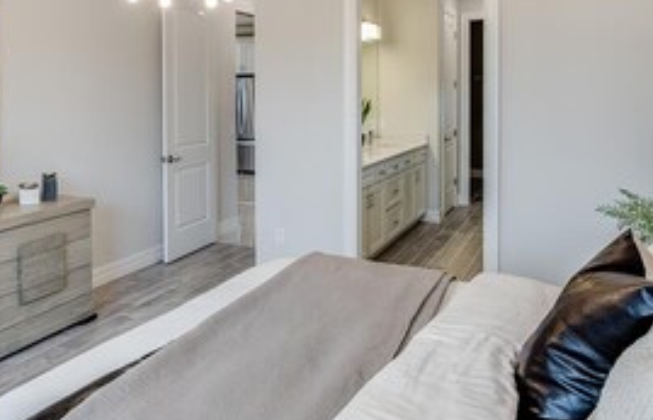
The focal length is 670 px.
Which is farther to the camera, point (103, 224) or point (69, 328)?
point (103, 224)

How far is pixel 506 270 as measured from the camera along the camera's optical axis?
431cm

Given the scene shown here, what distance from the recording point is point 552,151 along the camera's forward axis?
13.6 ft

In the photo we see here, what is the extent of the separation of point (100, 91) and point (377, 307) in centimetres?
300

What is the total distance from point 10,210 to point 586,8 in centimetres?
340

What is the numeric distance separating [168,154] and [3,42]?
1.65 meters

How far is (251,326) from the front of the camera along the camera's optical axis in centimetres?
214

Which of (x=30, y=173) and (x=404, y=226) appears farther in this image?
(x=404, y=226)

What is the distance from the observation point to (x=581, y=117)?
13.3ft

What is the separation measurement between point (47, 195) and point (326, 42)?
210 centimetres

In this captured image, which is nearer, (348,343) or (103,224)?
(348,343)

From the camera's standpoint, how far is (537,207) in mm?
4222

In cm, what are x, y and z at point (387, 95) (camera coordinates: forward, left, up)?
(715, -59, 122)

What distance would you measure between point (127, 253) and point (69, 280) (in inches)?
46.5

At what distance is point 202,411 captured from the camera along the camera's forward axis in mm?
1582

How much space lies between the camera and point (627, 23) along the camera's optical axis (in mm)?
3904

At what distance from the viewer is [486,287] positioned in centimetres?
253

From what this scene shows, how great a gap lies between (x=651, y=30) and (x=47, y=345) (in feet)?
12.1

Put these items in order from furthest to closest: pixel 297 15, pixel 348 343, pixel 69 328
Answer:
pixel 297 15
pixel 69 328
pixel 348 343

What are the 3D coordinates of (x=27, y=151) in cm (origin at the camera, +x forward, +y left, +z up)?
(394, 188, 36)

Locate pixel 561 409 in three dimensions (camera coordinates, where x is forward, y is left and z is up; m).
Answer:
(1.66, -0.50, -0.42)

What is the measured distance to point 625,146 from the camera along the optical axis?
4008 mm

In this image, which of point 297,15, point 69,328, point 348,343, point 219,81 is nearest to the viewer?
point 348,343
